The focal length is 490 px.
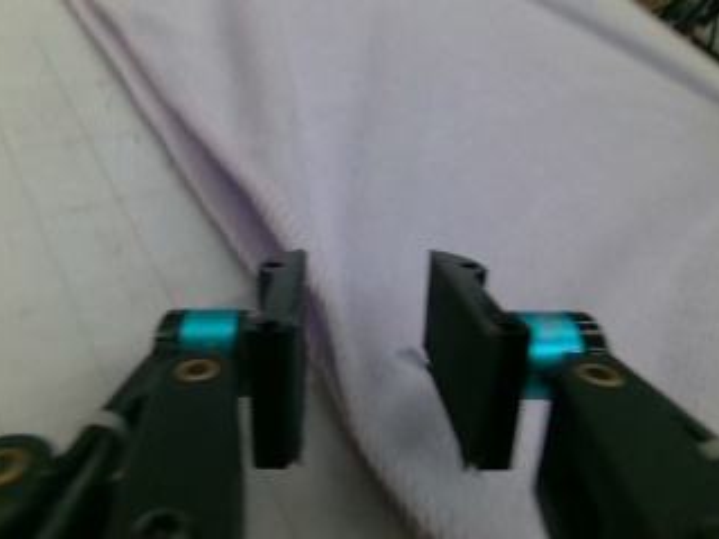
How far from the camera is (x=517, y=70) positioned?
0.871 feet

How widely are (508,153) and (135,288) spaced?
0.533ft

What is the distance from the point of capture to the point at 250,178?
138mm

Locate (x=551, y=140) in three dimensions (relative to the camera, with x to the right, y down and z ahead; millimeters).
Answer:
(89, -60, 234)

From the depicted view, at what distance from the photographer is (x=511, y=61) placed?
0.270 meters

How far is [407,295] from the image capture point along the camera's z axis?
13.4 cm

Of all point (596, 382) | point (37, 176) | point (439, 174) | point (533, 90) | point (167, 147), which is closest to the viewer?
point (596, 382)

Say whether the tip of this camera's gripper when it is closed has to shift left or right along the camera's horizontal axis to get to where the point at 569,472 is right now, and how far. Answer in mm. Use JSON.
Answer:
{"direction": "right", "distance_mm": 29}

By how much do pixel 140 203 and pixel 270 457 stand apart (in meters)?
0.083

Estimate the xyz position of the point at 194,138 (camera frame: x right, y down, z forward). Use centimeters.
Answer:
(-5.1, -4.1, 14.7)

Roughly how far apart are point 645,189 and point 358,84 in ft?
0.485

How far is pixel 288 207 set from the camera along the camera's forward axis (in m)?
0.131

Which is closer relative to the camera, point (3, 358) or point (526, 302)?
point (3, 358)

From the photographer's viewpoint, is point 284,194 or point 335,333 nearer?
point 335,333

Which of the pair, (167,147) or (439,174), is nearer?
(167,147)

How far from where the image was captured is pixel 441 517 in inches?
3.55

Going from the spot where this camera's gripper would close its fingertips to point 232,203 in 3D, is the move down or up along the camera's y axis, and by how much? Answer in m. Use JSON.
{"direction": "up", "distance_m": 0.026}

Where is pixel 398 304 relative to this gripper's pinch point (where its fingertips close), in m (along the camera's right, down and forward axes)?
(0.010, 0.002, 0.015)

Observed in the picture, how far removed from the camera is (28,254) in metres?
0.106

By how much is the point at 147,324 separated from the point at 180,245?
0.96 inches

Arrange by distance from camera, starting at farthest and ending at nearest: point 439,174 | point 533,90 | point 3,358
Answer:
1. point 533,90
2. point 439,174
3. point 3,358

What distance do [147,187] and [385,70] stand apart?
0.409 feet

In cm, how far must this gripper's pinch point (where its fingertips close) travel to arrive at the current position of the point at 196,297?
4.0

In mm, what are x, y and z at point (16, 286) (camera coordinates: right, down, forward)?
(-75, 4, 101)

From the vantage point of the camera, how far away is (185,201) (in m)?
0.132

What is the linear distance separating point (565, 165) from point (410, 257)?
11.7cm

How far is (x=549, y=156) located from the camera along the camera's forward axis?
0.737 feet
